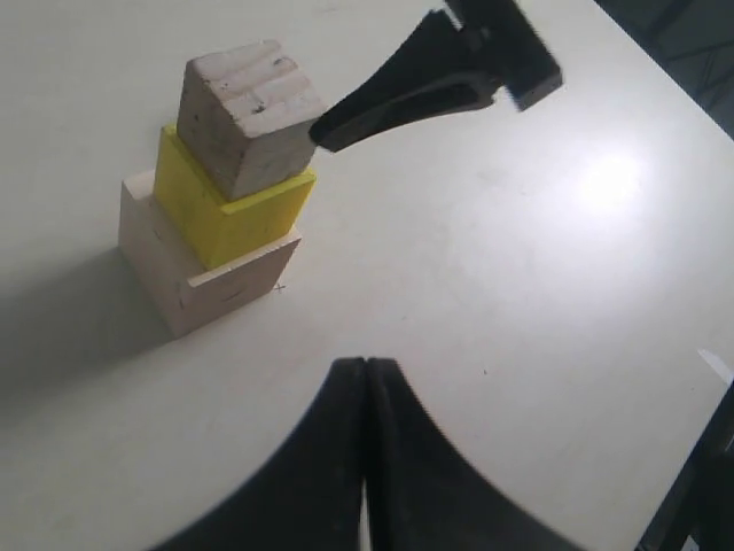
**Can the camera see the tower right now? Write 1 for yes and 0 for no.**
1

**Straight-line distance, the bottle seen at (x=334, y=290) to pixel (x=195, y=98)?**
I can't tell, because I don't see any bottle.

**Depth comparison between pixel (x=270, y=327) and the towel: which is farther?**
I can't see the towel here.

